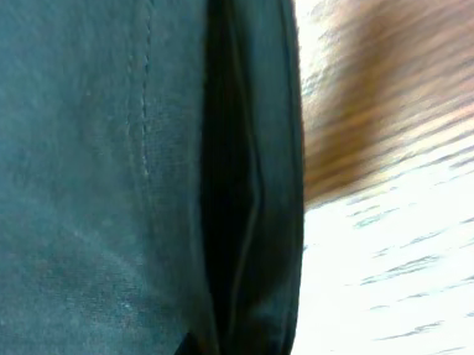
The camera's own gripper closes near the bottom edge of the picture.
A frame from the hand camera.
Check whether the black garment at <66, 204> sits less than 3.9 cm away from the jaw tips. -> No
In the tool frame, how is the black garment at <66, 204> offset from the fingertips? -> 4.3 cm to the left / 2.2 cm up / 3.1 cm forward
